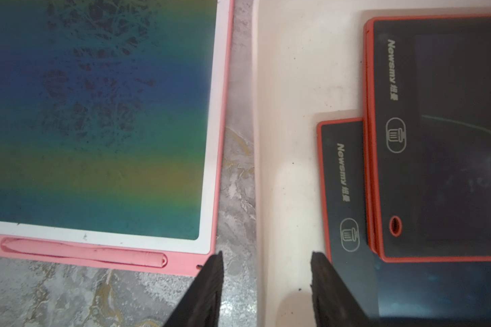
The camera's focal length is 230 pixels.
> Does the hand have to go higher or lower in its camera image to point at the tablet at pixel (480,107)?
Up.
> Relative to the hand, does the tablet at pixel (480,107) fall on the left or right?
Right.
> Let me know the depth of the tablet at pixel (480,107).
14.3 cm.
